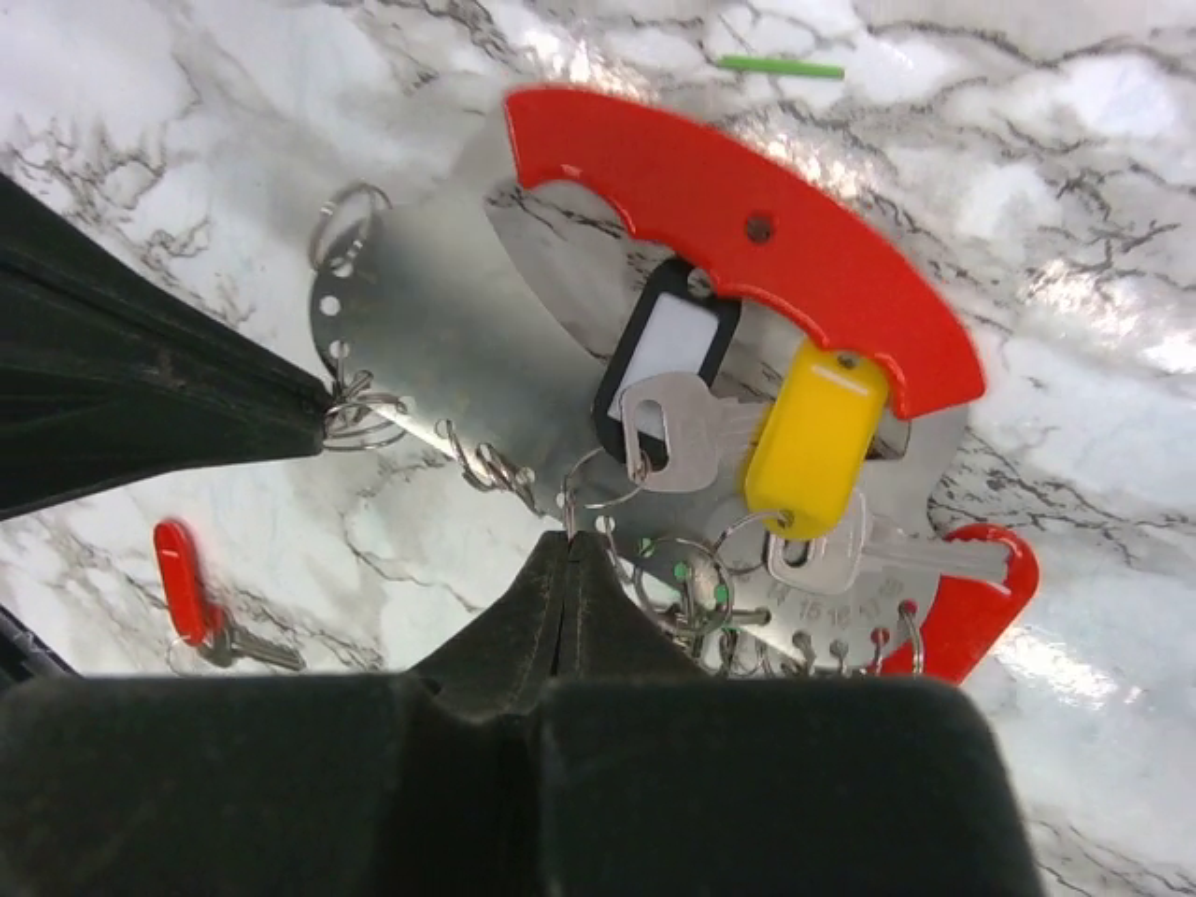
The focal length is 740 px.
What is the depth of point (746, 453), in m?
0.156
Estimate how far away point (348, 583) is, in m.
0.244
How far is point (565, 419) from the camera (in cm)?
15.6
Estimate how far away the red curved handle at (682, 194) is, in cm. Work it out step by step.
Physical span ≈ 11.3 cm
Opposite edges: (514, 91), (982, 378)
Span in pixels = √((982 - 514)² + (378 - 91)²) = 549 px
Depth = focal length · physical span / span in pixels = 740 · 11.3 / 549 = 15.2 cm
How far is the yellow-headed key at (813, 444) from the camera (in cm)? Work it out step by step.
Physical span ≈ 4.1 cm
Opposite edges: (779, 533), (848, 354)
Span in pixels = √((848 - 779)² + (533 - 354)²) = 192 px
Depth = focal length · physical span / span in pixels = 740 · 4.1 / 192 = 15.8 cm
